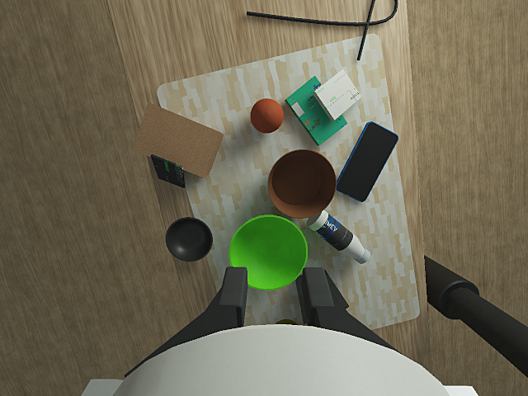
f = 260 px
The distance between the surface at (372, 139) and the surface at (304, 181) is 15 cm.
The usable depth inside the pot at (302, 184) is 5 cm.
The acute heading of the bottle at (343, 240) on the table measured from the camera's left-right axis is 39°.
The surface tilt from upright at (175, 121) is 90°.
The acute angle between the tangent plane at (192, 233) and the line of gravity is 90°.
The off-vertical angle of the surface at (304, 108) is 90°.
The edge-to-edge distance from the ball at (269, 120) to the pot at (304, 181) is 4 cm.
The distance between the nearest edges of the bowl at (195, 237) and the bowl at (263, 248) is 4 cm.
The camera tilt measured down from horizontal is 80°.
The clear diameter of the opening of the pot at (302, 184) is 12 cm.
